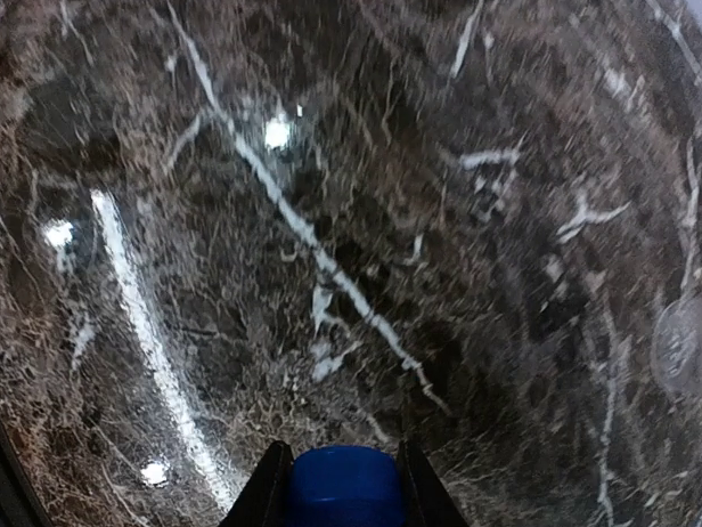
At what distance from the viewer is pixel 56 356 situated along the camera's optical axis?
15.8 cm

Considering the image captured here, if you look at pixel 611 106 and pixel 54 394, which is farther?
pixel 611 106

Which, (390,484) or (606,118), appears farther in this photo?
(606,118)

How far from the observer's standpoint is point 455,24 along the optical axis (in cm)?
20.4

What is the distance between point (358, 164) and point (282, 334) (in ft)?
0.294

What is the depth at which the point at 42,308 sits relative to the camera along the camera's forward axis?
15.8 centimetres

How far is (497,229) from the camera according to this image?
197 mm

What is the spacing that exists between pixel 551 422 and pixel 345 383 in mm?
126

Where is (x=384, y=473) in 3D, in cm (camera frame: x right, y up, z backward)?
(0.8, -4.7, -7.9)

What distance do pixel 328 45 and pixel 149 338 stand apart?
0.584 feet

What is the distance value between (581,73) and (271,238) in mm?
234

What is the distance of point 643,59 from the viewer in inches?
9.11

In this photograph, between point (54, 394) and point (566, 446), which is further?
point (566, 446)

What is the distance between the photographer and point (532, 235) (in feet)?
0.656

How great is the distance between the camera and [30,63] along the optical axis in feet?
0.535

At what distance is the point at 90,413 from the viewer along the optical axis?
15.9cm

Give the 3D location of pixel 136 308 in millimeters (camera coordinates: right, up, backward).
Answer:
(-103, -22, -167)

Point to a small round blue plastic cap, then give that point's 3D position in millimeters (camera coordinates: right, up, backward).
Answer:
[344, 497], at (-1, -49, -72)
